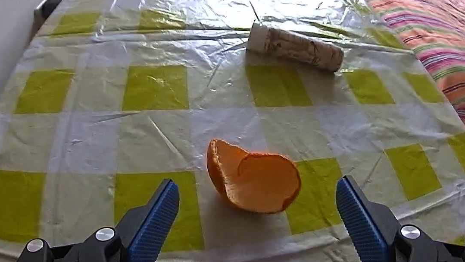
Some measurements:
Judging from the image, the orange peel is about 56 millimeters long.
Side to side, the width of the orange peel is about 35 millimeters.
